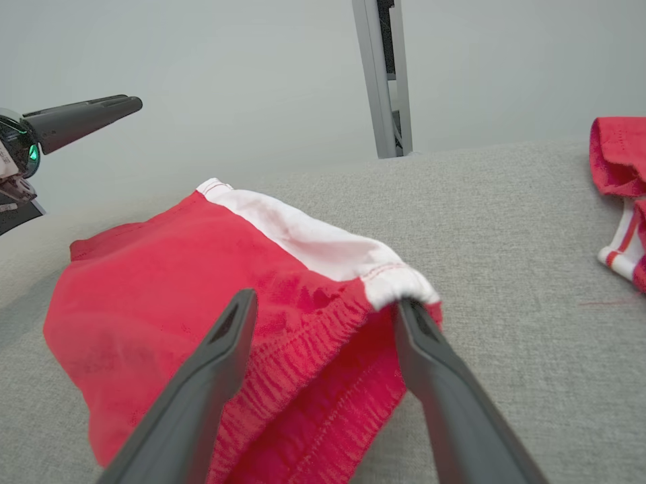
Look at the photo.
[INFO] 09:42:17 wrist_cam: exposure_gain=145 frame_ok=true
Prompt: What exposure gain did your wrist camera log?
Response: The logged exposure gain was 145.

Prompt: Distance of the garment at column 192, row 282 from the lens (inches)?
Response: 8.3 inches

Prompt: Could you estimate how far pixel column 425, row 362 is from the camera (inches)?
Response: 3.0 inches

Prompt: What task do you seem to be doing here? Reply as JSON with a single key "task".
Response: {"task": "handling or folding fabric items"}

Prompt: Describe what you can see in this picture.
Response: Two dark gripper fingers are at a piece of red cloth with a white band on a grey surface, with more red and white cloth at the right and part of what looks like another robot arm at the left.

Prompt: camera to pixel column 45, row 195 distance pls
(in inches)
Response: 35.6 inches

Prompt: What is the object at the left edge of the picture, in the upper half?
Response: It looks like part of another robot arm, with a dark gripper finger and a small green light.

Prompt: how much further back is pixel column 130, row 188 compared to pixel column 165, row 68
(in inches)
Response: 7.5 inches

